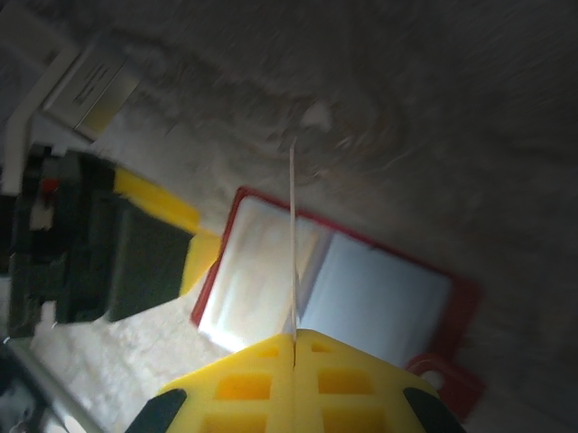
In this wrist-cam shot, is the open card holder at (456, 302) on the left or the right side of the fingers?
right
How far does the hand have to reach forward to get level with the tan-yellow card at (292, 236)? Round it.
11 centimeters
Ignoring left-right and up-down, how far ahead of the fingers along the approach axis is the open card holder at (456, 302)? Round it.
7 centimeters
